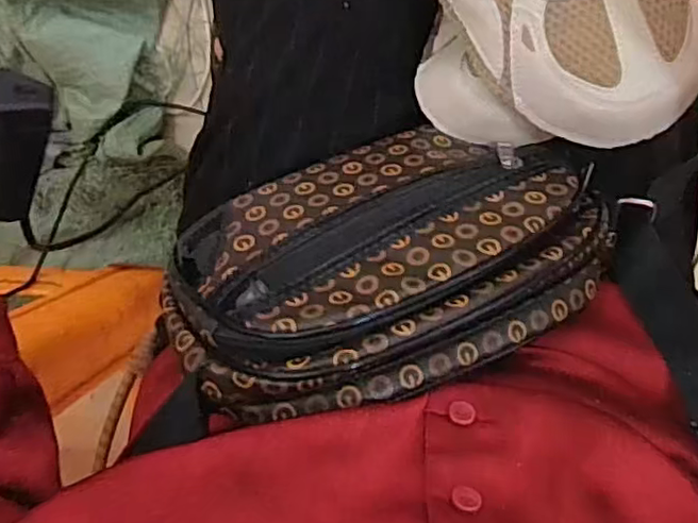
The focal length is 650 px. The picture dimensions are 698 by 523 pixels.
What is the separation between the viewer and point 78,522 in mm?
225

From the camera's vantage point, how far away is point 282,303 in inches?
11.15

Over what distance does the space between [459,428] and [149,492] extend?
12.7 cm

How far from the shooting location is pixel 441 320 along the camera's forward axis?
0.894 ft

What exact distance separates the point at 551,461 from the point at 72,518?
0.603ft

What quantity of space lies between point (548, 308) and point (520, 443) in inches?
2.73

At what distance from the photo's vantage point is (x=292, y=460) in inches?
10.01

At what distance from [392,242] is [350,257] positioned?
0.068 feet

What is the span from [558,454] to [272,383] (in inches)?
4.86

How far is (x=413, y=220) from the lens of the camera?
0.307 meters

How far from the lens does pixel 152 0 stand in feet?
2.644

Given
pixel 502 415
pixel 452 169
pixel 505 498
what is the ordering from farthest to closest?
pixel 452 169
pixel 502 415
pixel 505 498

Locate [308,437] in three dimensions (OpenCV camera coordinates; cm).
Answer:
(-1.6, 7.1, 26.2)

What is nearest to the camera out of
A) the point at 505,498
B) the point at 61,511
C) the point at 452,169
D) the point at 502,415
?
the point at 61,511

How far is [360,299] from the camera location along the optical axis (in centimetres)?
27.6

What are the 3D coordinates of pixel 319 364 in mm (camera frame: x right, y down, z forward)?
(-11, 41, 259)

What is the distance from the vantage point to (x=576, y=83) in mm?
301

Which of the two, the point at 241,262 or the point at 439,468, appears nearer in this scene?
the point at 439,468

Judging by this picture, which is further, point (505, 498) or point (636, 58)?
point (636, 58)

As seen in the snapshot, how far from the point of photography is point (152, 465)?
246 millimetres

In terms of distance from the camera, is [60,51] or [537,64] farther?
[60,51]

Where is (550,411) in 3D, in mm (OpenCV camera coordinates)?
(91, 68, 286)

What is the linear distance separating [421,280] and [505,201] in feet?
0.227
